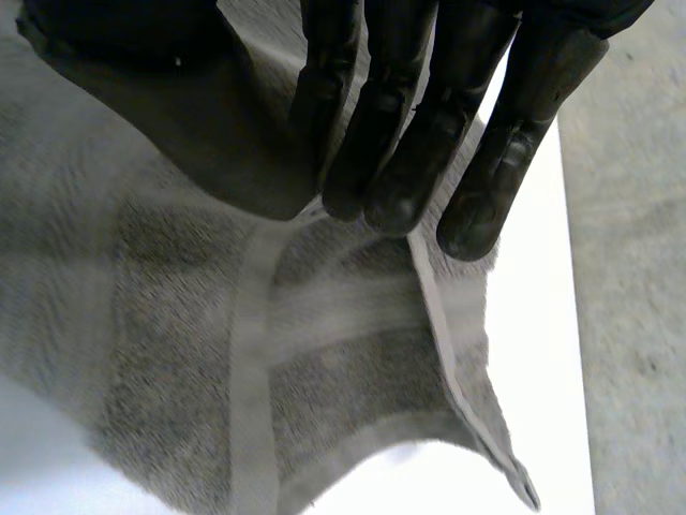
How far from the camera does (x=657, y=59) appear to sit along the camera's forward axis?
22.15 inches

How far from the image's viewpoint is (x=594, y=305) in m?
0.560

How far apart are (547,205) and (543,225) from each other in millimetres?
38

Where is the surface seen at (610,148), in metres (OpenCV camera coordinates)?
(0.377, -0.147, 0.582)

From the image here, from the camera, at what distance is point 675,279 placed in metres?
0.504

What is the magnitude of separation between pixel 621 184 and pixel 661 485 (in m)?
0.369

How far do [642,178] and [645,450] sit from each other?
33.7 cm

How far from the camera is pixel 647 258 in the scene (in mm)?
528

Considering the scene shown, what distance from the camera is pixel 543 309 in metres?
0.500

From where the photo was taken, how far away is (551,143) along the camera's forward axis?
0.606 meters

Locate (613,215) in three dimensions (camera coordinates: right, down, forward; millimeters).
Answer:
(370, -52, 565)

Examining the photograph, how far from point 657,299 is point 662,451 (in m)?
0.175

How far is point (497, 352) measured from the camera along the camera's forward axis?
16.62 inches

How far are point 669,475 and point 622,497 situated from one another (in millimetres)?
59

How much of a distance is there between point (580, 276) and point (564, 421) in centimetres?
19.7

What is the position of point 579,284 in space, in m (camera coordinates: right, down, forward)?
(0.330, 0.043, 0.577)

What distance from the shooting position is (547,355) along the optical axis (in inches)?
19.40

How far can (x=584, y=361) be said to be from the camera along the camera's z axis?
1.818ft
